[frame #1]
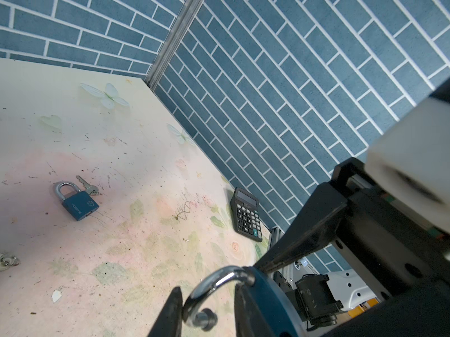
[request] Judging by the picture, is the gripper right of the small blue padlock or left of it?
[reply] right
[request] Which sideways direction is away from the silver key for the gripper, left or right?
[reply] right
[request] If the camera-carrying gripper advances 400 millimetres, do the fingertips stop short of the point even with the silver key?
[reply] no
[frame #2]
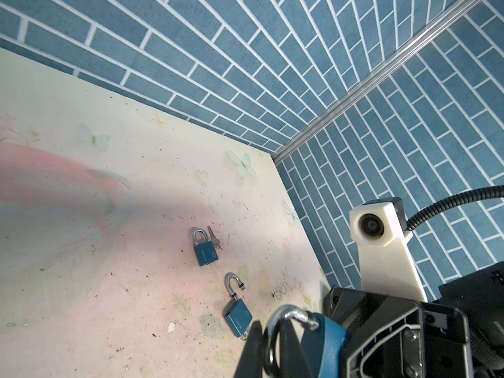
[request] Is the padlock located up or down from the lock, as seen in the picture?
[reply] up
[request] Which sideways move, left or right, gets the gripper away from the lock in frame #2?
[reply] right
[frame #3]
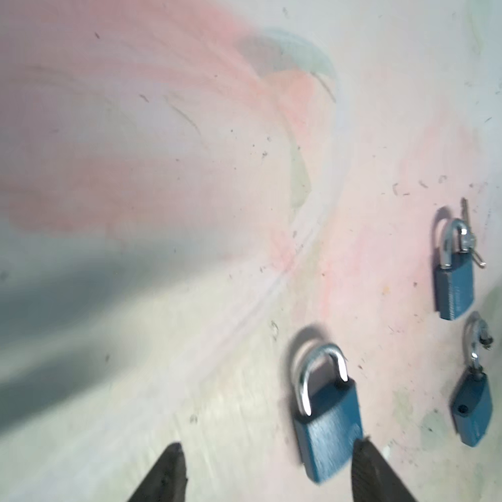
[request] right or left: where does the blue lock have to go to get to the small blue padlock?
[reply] left
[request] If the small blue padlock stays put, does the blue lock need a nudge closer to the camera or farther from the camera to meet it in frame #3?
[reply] closer
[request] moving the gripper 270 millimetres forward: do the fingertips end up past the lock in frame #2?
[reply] yes
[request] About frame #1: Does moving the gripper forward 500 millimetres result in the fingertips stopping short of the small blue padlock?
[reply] no
